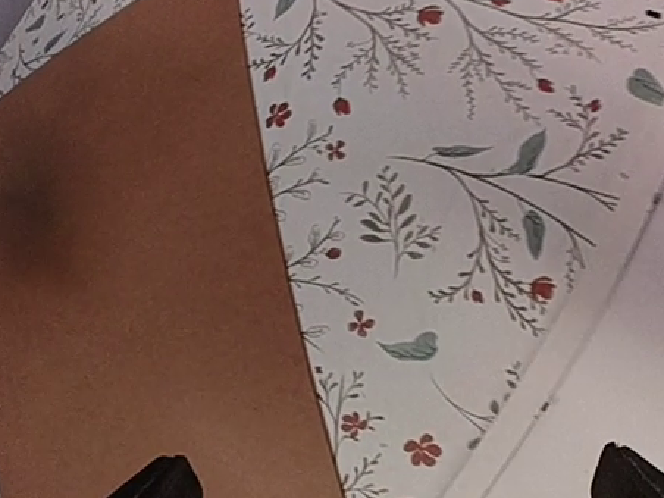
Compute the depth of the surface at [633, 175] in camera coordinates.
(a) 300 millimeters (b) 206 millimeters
b
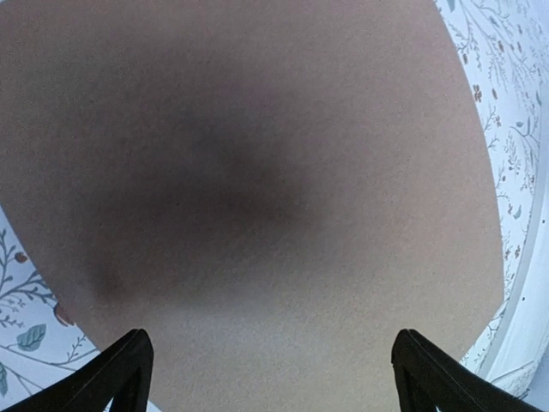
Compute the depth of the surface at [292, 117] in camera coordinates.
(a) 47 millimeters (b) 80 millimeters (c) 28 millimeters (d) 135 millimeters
d
